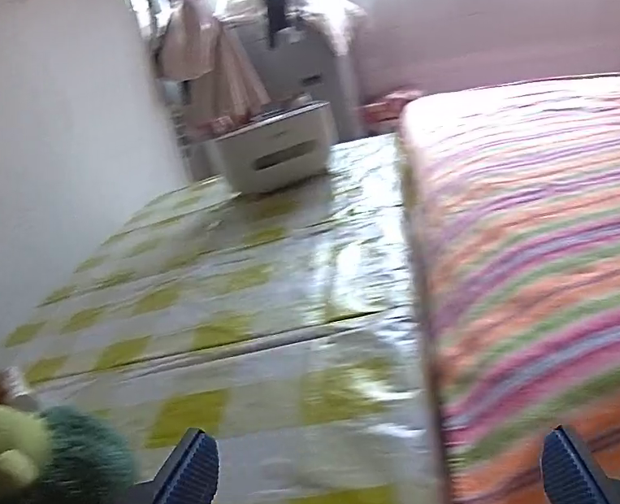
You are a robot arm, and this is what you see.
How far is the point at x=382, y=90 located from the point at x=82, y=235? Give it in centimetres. 190.0 cm
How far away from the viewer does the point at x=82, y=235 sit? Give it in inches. 44.2 in
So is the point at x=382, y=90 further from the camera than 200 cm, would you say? yes
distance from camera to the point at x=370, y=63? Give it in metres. 2.513 m
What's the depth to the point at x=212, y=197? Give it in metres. 0.942 m
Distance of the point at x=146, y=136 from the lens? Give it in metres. 1.516 m
